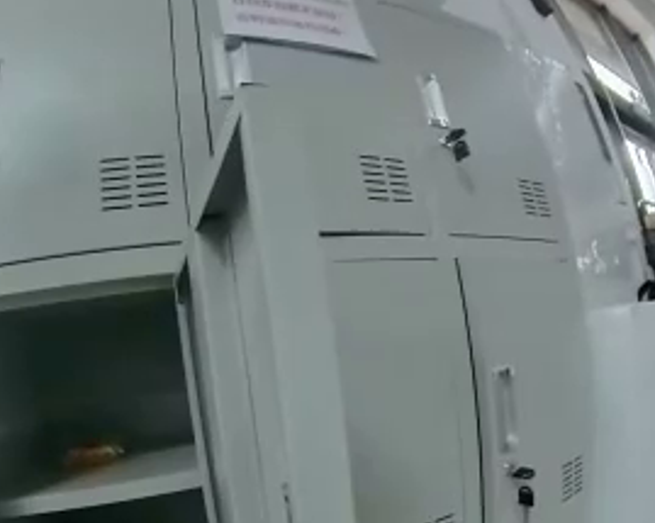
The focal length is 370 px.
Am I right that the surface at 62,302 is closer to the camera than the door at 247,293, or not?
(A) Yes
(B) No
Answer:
(B) No
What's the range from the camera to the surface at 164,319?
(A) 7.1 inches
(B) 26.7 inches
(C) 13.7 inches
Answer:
(B) 26.7 inches
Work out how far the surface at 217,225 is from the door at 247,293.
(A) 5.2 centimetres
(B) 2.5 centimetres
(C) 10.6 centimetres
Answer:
(A) 5.2 centimetres
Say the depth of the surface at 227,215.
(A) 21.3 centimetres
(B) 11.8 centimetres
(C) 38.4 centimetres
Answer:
(A) 21.3 centimetres
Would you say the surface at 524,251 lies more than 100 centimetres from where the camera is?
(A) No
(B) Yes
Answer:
(A) No
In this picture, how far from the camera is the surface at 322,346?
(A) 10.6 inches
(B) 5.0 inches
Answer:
(B) 5.0 inches
